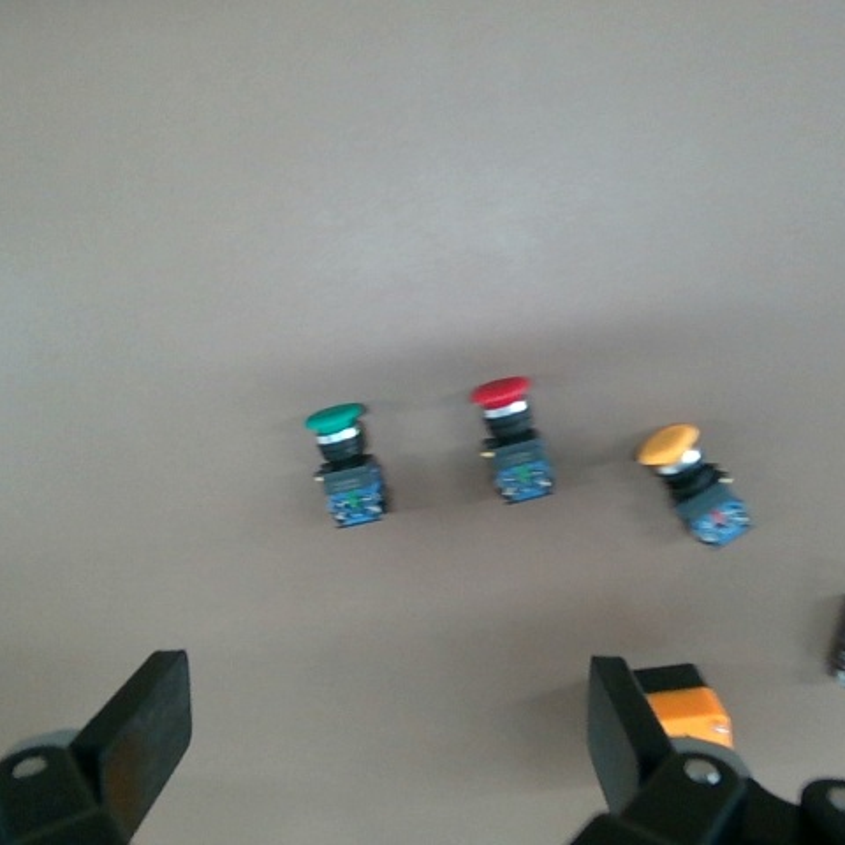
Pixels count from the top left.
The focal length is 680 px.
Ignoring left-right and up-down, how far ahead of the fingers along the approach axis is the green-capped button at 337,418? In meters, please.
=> 0.292 m
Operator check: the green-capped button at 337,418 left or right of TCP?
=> left
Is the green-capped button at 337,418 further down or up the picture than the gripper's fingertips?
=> up
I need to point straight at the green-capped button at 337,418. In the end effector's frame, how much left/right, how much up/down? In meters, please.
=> 0.055 m left; 0.031 m up
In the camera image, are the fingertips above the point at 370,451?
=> no
